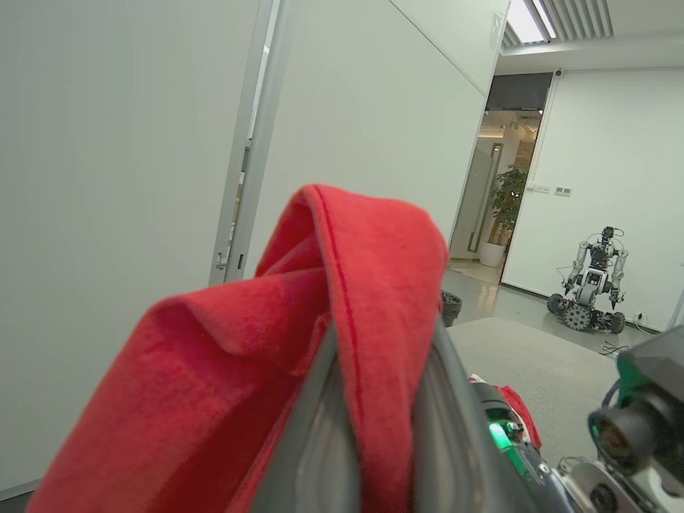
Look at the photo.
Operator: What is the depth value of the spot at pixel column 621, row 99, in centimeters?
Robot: It's 315.0 cm away.
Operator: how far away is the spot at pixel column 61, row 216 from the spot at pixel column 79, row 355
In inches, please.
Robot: ~9.8 in
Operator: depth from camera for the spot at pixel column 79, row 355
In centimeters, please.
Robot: The camera is 64.8 cm from the spot at pixel column 79, row 355.
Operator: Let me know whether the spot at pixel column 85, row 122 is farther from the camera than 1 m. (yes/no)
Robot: no
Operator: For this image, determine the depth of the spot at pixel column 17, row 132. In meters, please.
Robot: Depth: 0.509 m.
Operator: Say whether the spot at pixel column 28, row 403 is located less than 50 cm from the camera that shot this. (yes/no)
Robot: no
